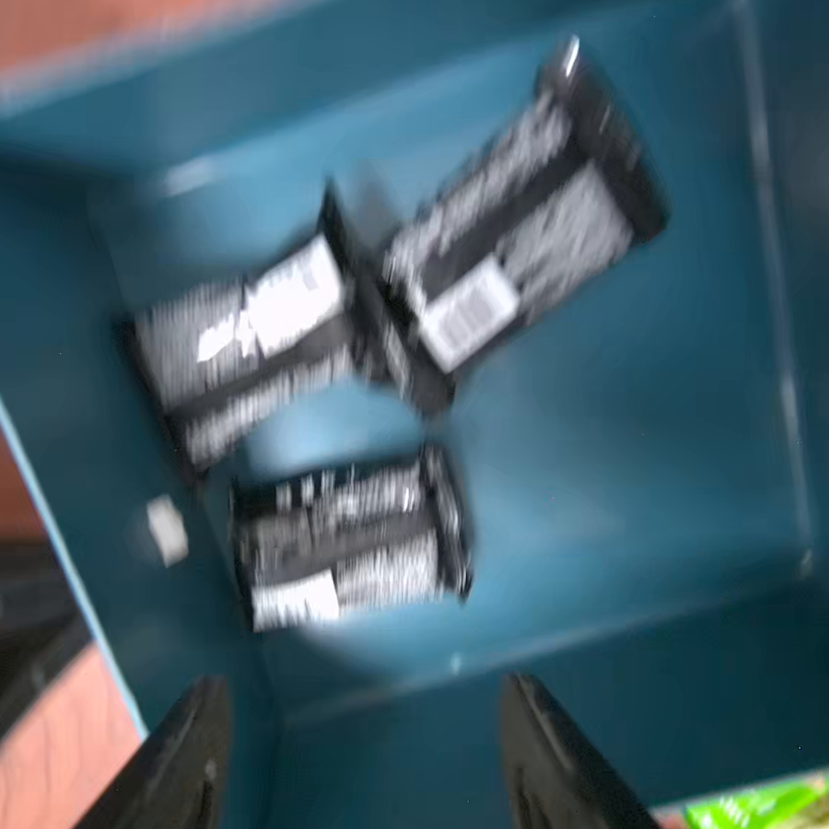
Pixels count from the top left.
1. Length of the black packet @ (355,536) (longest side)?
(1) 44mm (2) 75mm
(2)
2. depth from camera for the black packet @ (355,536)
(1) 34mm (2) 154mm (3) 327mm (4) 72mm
(2)
